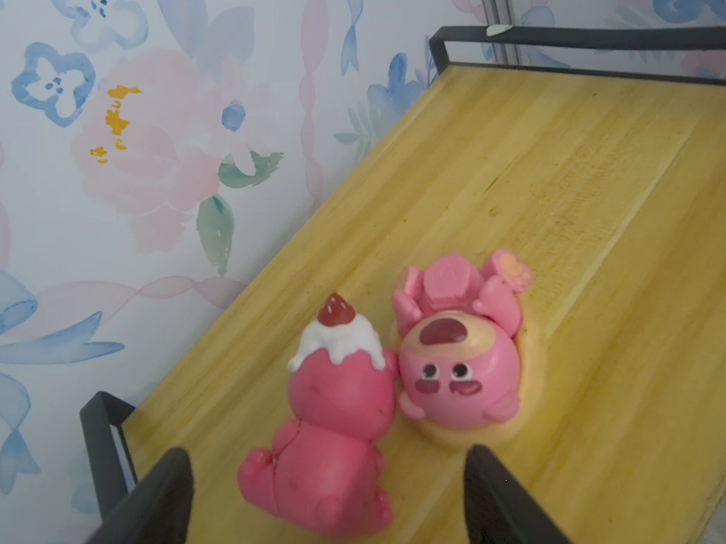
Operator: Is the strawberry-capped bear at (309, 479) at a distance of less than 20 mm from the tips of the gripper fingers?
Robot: No
